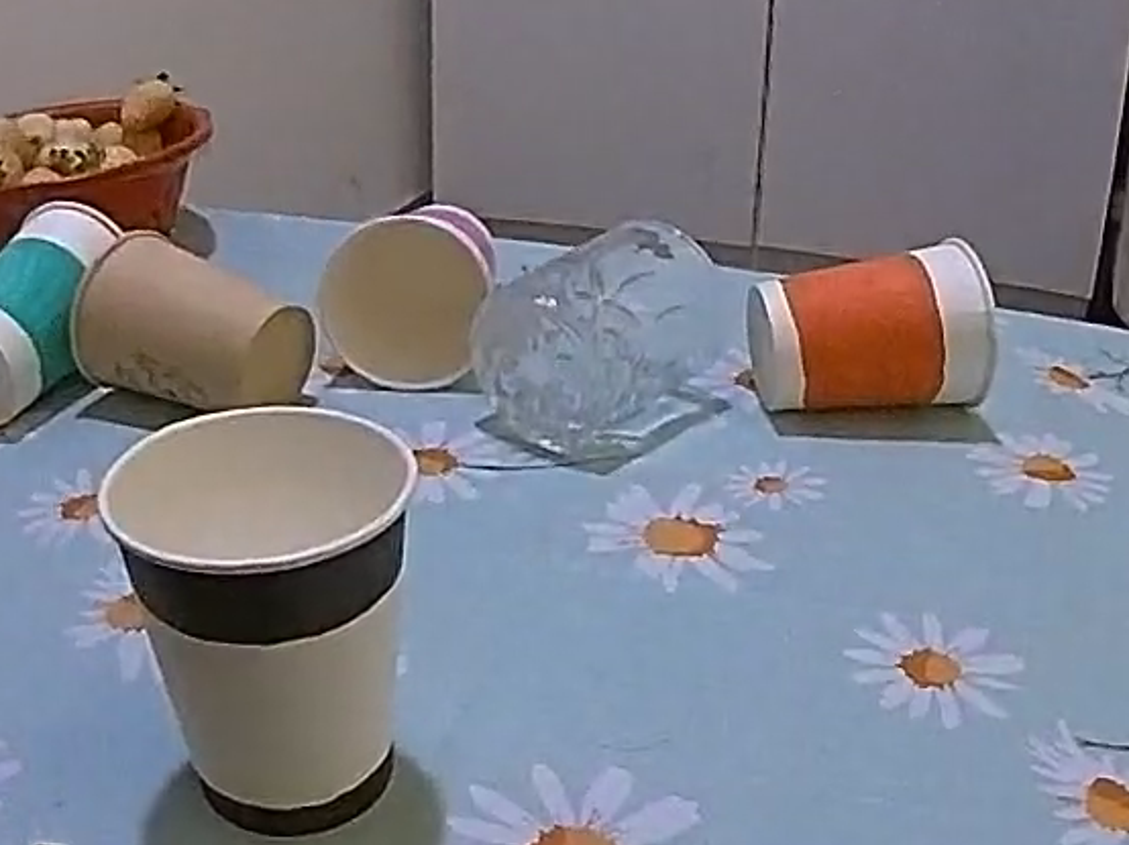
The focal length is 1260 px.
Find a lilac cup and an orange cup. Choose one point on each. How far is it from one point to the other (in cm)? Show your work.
Lilac cup: at (410, 290), depth ≈ 51.2 cm
Orange cup: at (875, 326), depth ≈ 48.7 cm
Difference in the image plane ≈ 18.9 cm
Depth difference = 51.2 - 48.7 = 2.5 cm
Distance = √(difference in the image plane² + depth difference²) = √(18.9² + 2.5²) = 19.1 cm
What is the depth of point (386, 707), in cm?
30.7
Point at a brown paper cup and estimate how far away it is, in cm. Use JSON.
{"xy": [194, 326], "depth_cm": 47.4}
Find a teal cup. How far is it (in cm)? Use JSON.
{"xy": [19, 310], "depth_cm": 47.7}
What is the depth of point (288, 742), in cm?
28.7
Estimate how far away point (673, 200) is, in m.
1.786
